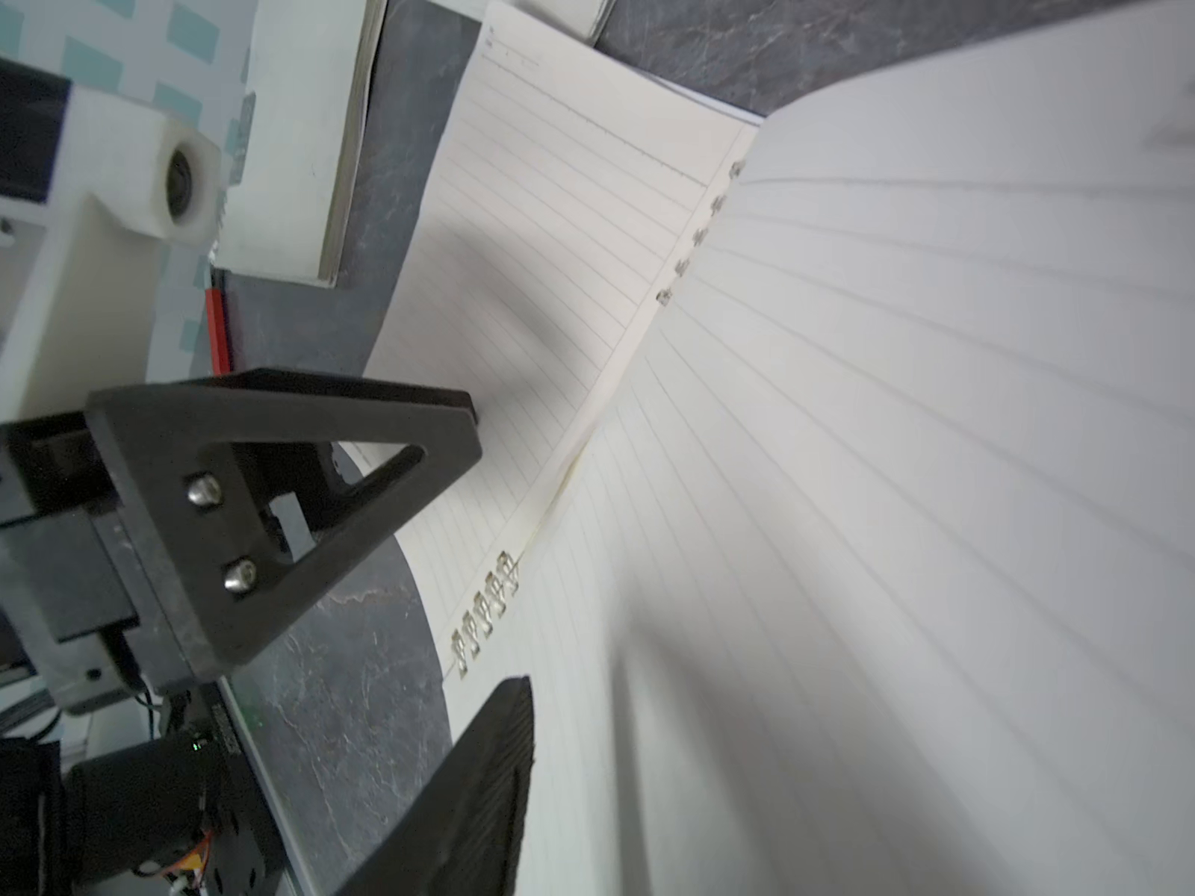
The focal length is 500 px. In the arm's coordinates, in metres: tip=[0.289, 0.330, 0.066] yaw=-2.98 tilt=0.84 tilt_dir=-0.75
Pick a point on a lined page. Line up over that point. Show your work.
Lined page: at (584, 163)
Spot straight below the gripper: (755, 660)
Offset right in the picture: about -0.060 m
Offset up in the picture: about 0.162 m
Picture right, in the arm's axes = (cos(yaw), sin(yaw)) = (cos(-2.98), sin(-2.98)) = (-0.987, -0.161)
Picture up, in the arm's axes = (-sin(yaw), cos(yaw)) = (0.161, -0.987)
Move = offset right * picture right + offset up * picture up = -0.060 * (-0.987, -0.161) + 0.162 * (0.161, -0.987) = (0.085, -0.150) m
Goal = tip + move = (0.289, 0.330) + (0.085, -0.150) = (0.374, 0.180) m
Length of the move = sqrt(0.085^2 + (-0.150)^2) = 0.172 m
Lined up before the move (within 0.02 m)? 0.172 >= 0.02, so no
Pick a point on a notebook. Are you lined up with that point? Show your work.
Notebook: at (295, 151)
Spot straight below the gripper: (755, 660)
Offset right in the picture: about -0.306 m
Offset up in the picture: about 0.265 m
Picture right, in the arm's axes = (cos(yaw), sin(yaw)) = (cos(-2.98), sin(-2.98)) = (-0.987, -0.161)
Picture up, in the arm's axes = (-sin(yaw), cos(yaw)) = (0.161, -0.987)
Move = offset right * picture right + offset up * picture up = -0.306 * (-0.987, -0.161) + 0.265 * (0.161, -0.987) = (0.345, -0.212) m
Goal = tip + move = (0.289, 0.330) + (0.345, -0.212) = (0.634, 0.118) m
Length of the move = sqrt(0.345^2 + (-0.212)^2) = 0.405 m
Lined up (within 0.02 m)? 0.405 >= 0.02, so no
